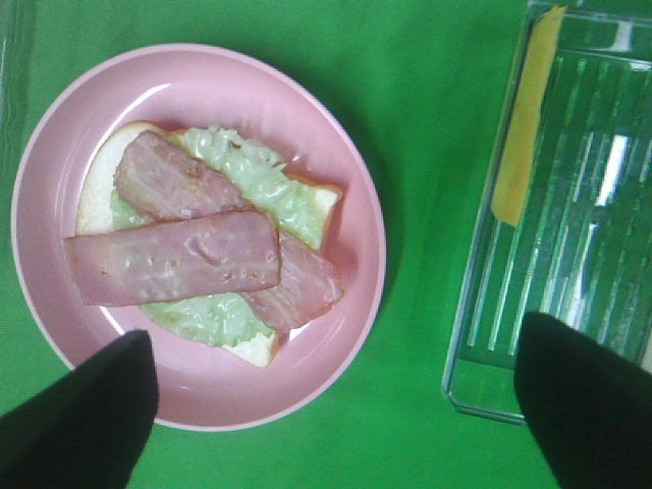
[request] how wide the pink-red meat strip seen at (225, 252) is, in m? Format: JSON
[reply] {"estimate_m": 0.042}
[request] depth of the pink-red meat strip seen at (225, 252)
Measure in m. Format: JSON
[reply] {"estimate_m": 0.266}
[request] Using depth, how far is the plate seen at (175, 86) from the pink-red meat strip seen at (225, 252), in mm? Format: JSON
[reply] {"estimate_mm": 97}
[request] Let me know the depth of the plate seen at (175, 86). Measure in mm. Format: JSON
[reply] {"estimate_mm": 283}
